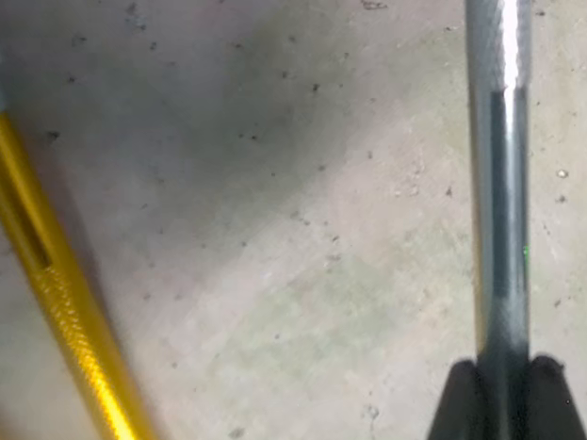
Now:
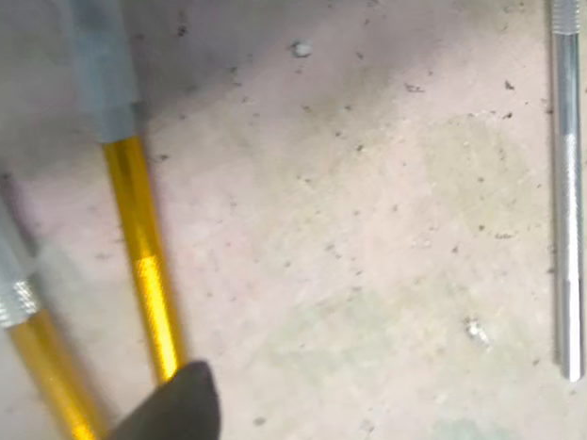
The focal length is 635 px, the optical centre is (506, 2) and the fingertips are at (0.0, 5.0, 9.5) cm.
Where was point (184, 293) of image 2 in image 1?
[114, 300]
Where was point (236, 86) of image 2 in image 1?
[138, 30]
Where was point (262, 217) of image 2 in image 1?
[201, 191]
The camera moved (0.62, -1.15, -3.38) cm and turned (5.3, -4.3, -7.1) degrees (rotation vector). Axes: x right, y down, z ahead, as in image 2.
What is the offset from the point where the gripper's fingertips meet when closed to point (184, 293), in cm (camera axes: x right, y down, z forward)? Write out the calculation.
In image 1: (114, 300)
Lens distortion: small
With the camera's turn undone = (114, 300) rotated by (-5.3, 4.3, 7.1) degrees = (125, 310)
Disparity in x = 125 − 184 = -59 px
Pixels from centre = 125 − 506 = -381 px
Depth = (focal length × move right − pixels from centre × move ahead) ÷ disparity = (635 × 0.62 − (-381) × (-3.38)) ÷ (-59) = (393.7 − 1287.78) ÷ (-59) = -894.08 ÷ (-59) = 15.2 cm
Right of the camera ≈ -7.7 cm
Down from the camera ≈ 6.5 cm
From the fingertips = (right, down, depth) − fingertips = (-7.7, 6.5, 15.2) − (0.0, 5.0, 9.5) = (-7.7, 1.5, 5.7) cm
Is that point where the fingertips would close? no
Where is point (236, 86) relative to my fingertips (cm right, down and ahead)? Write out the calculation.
In image 1: (138, 30)
Lens distortion: small
With the camera's turn undone = (138, 30) rotated by (-5.3, 4.3, 7.1) degrees = (193, 45)
Disparity in x = 193 − 236 = -43 px
Pixels from centre = 193 − 506 = -313 px
Depth = (focal length × move right − pixels from centre × move ahead) ÷ disparity = (635 × 0.62 − (-313) × (-3.38)) ÷ (-43) = (393.7 − 1057.94) ÷ (-43) = -664.24 ÷ (-43) = 15.4 cm
Right of the camera = (x − centre x) × depth ÷ focal length = (236 − 506) × 15.4 ÷ 635 = -6.5 cm
Down from the camera = (y − centre y) × depth ÷ focal length = (86 − 2) × 15.4 ÷ 635 = 2.0 cm
From the fingertips = (right, down, depth) − fingertips = (-6.5, 2.0, 15.4) − (0.0, 5.0, 9.5) = (-6.5, -3.0, 5.9) cm
Is that point where the fingertips would close? no
